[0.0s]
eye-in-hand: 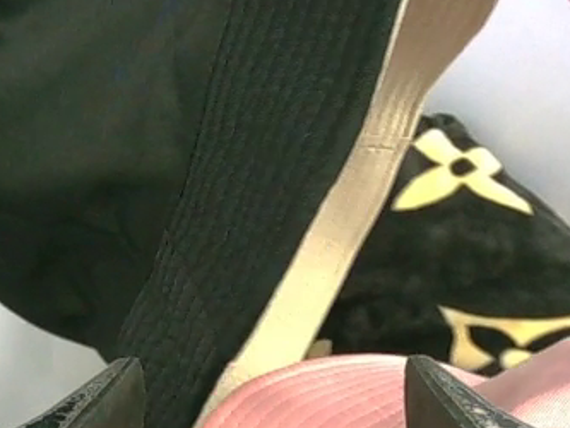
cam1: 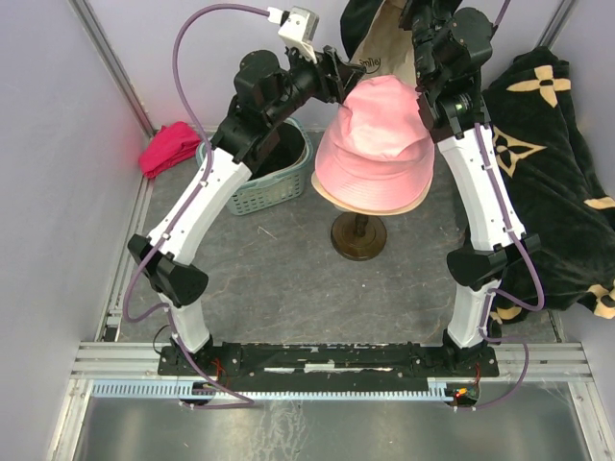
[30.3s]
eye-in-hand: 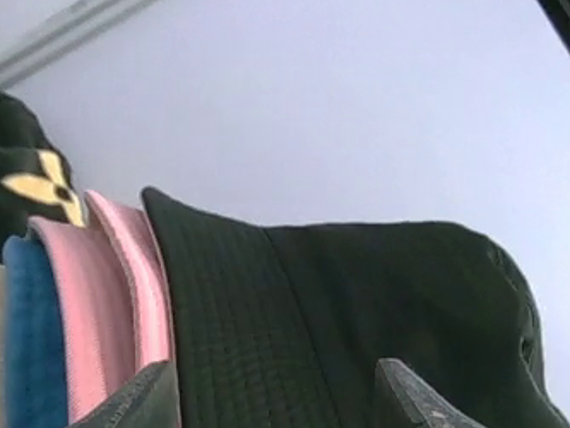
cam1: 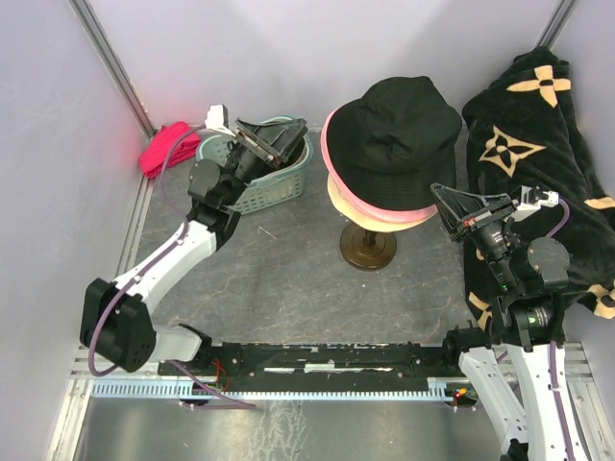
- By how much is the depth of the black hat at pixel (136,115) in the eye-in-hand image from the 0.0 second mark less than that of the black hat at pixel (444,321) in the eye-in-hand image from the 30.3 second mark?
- 7.9 cm.
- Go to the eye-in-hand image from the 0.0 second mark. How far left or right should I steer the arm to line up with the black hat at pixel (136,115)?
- Left 3.5 cm.
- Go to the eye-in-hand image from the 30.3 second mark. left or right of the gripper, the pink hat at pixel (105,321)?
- Left.
